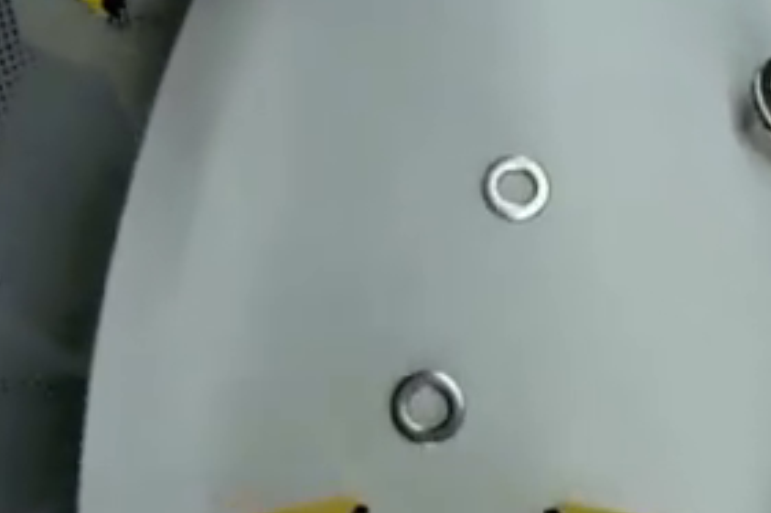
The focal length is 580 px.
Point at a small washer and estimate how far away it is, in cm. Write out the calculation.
Position in the image: (506, 168)
Edge pixels: (493, 211), (540, 164)
Size in pixels = √((540 - 493)² + (211 - 164)²) = 66 px
Real size ≈ 2.0 cm
Distance = focal length · real size / size in pixels = 580 · 2.0 / 66 = 17.6 cm
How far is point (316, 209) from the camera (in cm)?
16.5
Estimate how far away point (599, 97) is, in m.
0.171
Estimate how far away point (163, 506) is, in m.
0.142
